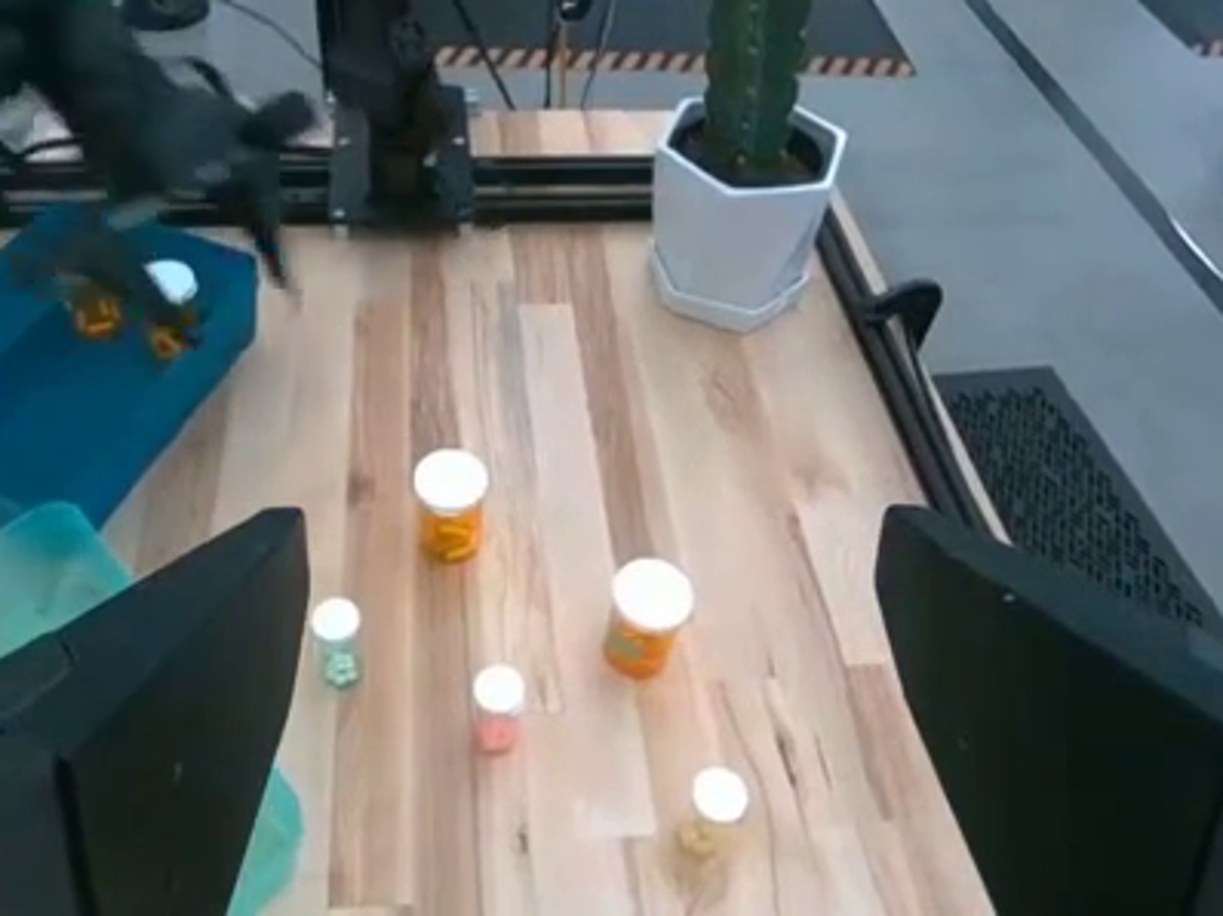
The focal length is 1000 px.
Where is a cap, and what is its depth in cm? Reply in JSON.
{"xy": [649, 582], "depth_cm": 57.2}
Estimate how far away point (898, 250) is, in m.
2.369
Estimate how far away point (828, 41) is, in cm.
308.0
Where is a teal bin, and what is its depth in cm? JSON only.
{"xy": [41, 573], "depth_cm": 61.1}
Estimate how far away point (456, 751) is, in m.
0.566
